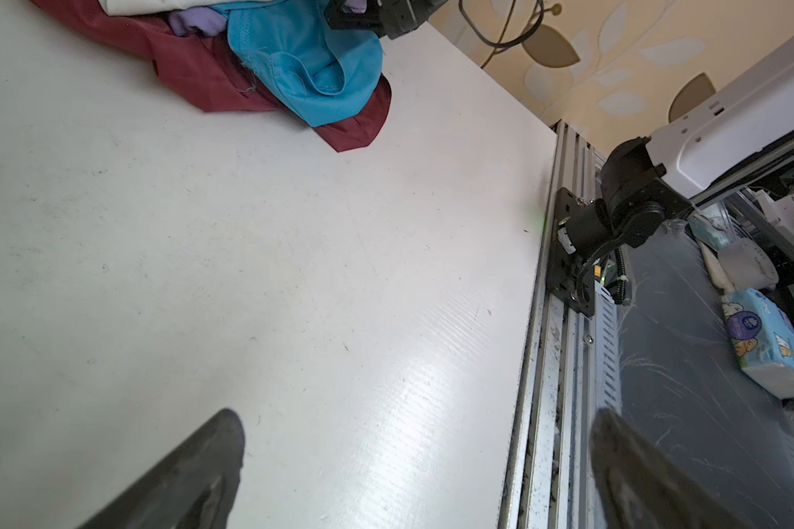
(1) How far to the left or right of where the gripper is pointing is the maroon garment @ (221, 74)?
[a] right by 16.4 centimeters
[b] left by 16.4 centimeters
Solution: b
(2) Along the gripper's forward direction, how far do the fingertips have left to the maroon garment @ (221, 74)?
[a] 26.4 centimeters
[b] 15.0 centimeters
Solution: a
(3) I want to point straight at the maroon garment @ (221, 74). In my camera view, up or down?
[a] down
[b] up
Solution: b
